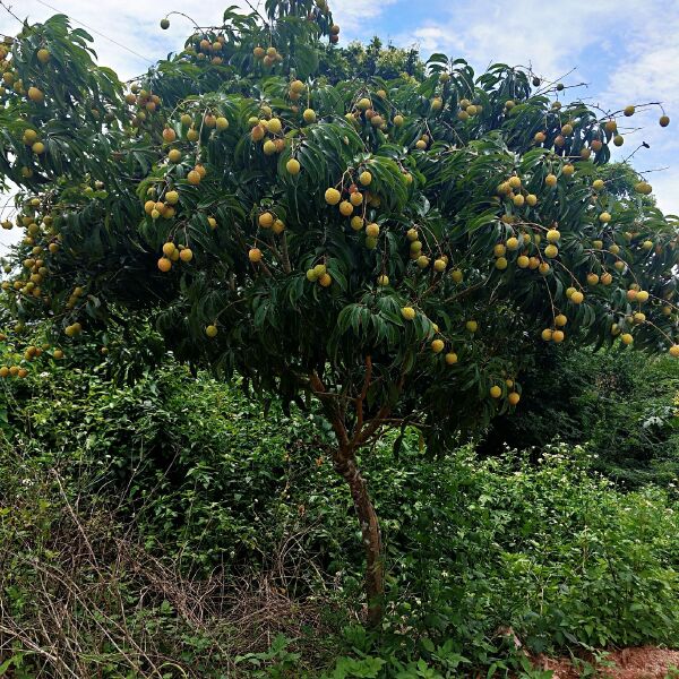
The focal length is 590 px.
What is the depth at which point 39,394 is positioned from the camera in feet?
12.5

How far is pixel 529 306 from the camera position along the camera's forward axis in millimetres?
2268

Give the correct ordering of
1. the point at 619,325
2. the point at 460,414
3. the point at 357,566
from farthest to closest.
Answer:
the point at 357,566
the point at 460,414
the point at 619,325

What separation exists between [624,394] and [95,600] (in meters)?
8.00

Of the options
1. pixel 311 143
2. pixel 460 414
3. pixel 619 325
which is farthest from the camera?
pixel 460 414

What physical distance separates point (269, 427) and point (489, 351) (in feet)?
6.72

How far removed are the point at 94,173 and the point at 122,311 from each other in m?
0.75

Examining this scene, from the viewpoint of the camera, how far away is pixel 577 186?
2.14 meters

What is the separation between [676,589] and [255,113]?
125 inches

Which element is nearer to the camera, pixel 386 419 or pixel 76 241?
pixel 76 241

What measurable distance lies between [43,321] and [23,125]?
1037 millimetres

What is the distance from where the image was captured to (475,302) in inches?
99.0

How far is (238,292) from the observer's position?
2.20 meters

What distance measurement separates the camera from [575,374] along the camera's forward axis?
27.1 feet

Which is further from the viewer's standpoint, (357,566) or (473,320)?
(357,566)

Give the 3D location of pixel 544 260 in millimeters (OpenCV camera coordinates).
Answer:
(693, -265, 1987)

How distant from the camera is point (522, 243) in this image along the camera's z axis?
1.90 metres

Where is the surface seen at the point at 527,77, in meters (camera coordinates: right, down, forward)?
(0.83, -1.15, 2.60)

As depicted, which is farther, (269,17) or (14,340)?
(14,340)

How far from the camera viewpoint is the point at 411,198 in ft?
6.86

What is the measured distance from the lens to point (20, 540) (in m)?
2.63

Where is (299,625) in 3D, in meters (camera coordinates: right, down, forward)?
(-0.19, 1.36, 2.80)

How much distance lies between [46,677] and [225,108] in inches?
93.2
